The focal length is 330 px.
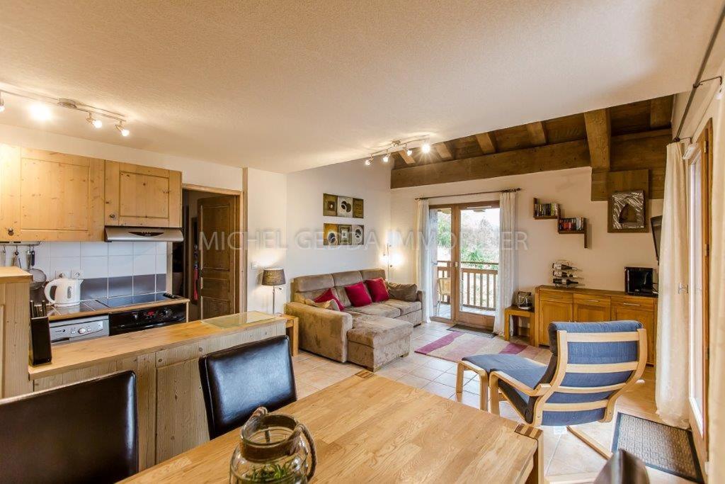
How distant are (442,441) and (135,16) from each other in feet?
6.75

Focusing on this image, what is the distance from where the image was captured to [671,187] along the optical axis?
103 inches

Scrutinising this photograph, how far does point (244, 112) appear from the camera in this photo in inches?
95.3

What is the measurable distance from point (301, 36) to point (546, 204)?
4.51 m

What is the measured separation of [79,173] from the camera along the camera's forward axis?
9.18ft

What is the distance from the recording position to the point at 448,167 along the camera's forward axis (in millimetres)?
5941

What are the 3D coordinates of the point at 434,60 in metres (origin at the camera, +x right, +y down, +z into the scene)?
(0.37, -0.94, 1.73)

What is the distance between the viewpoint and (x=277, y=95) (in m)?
2.14

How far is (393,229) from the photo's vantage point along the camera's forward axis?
6773mm

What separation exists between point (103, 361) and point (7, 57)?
1.59 m

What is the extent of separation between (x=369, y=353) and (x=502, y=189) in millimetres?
3455

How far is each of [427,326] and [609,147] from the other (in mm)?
3660

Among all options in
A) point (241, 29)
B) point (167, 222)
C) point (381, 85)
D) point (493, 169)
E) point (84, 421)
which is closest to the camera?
point (84, 421)

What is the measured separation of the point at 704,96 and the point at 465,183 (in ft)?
12.1

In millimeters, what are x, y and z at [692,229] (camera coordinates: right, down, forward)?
(2550, -98, 2566)

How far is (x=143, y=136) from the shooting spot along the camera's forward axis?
296 centimetres

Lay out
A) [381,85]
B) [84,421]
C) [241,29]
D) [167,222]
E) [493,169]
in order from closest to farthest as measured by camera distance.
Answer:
[84,421] < [241,29] < [381,85] < [167,222] < [493,169]

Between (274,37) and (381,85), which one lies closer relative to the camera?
(274,37)

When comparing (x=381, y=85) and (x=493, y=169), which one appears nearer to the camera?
(x=381, y=85)

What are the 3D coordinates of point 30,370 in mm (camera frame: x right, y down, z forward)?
(-1418, 547, 1418)

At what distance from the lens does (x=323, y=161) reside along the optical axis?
13.0 ft

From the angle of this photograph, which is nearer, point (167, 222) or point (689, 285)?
point (689, 285)

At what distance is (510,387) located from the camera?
89.8 inches
